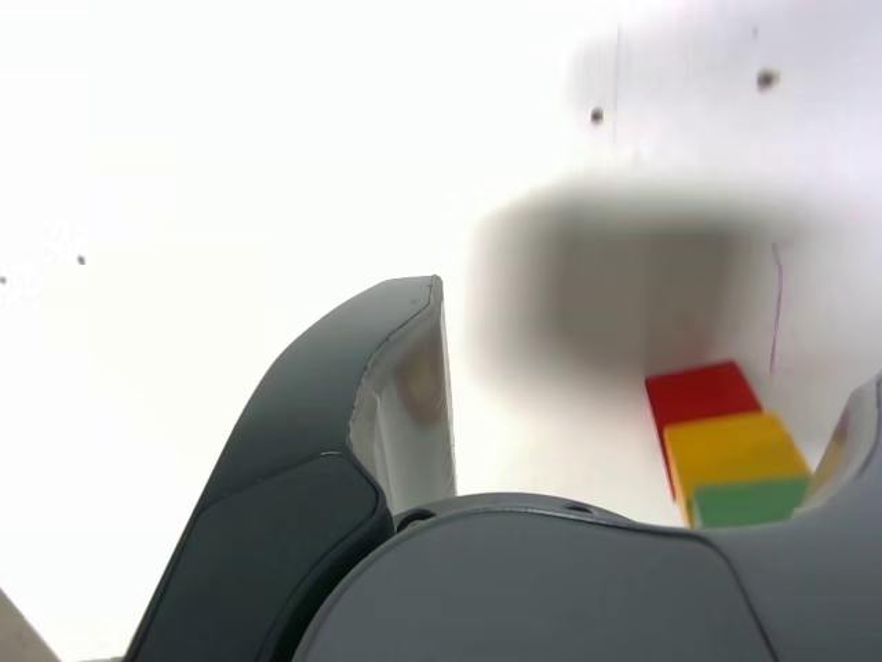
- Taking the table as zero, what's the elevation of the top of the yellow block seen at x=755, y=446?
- 2.5in.
